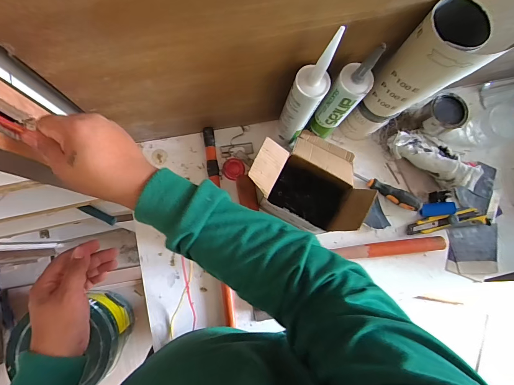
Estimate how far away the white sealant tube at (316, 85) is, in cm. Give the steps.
Edges: (339, 27), (291, 143)
True span ≈ 19.5 cm
Apparent span = √((339 − 291)² + (143 − 27)²) = 126 px
Focal length ≈ 310 px
Distance = focal length × true span ÷ apparent span = 310 × 19.5 ÷ 126 = 48.0 cm
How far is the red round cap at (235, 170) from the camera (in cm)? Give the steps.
Edges: (221, 170), (245, 170)
True span ≈ 4.7 cm
Apparent span = 245 − 221 = 24 px
Distance = focal length × true span ÷ apparent span = 310 × 4.7 ÷ 24 = 60.7 cm
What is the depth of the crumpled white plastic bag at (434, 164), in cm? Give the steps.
Edges: (391, 136), (475, 185)
True span ≈ 19.2 cm
Apparent span = √((475 − 391)² + (185 − 136)²) = 97 px
Distance = focal length × true span ÷ apparent span = 310 × 19.2 ÷ 97 = 61.4 cm
